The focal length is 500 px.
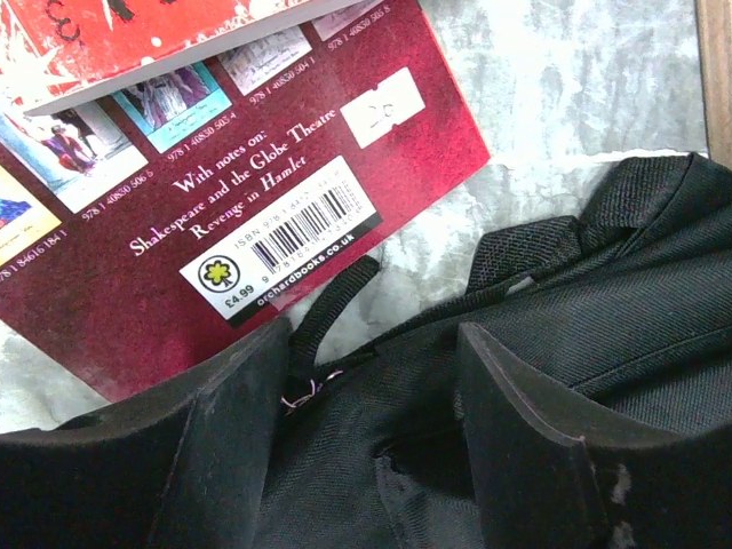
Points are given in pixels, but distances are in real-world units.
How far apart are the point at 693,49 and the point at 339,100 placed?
131 mm

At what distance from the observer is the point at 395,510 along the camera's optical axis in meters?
0.169

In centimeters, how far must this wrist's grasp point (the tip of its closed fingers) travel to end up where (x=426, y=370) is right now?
2.2

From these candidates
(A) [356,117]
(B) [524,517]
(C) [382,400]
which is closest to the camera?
(B) [524,517]

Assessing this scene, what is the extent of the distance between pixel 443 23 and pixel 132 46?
0.085m

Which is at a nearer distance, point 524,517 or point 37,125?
point 524,517

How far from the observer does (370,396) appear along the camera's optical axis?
0.154 m

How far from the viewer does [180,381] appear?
0.099 metres

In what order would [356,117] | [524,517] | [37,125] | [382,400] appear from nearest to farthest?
1. [524,517]
2. [37,125]
3. [356,117]
4. [382,400]

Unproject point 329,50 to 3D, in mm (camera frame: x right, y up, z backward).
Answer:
(-9, 56, -124)

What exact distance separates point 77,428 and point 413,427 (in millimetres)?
107

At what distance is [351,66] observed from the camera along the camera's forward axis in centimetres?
12.7

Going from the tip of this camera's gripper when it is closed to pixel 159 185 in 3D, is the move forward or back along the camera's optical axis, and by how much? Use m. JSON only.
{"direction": "back", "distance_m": 0.029}

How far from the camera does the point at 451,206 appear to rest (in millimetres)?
158

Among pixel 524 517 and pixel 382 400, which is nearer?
pixel 524 517

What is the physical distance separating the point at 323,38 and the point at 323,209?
0.043m

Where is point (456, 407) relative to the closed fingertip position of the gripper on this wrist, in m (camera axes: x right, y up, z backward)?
(0.028, -0.025, -0.010)

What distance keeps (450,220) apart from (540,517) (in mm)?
106

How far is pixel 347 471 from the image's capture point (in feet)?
0.517

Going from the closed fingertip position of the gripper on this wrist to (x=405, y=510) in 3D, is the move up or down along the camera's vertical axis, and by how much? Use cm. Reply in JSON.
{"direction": "down", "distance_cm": 6.3}

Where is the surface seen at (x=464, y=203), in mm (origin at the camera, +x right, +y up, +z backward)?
(32, 23, -159)

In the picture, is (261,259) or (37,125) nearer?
(37,125)

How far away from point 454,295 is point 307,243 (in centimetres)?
6.0

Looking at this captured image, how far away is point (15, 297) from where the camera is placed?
0.118 m

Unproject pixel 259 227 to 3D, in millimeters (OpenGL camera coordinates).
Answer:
(-28, 13, -132)

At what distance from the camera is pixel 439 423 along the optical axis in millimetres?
161

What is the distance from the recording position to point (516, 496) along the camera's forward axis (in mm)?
79
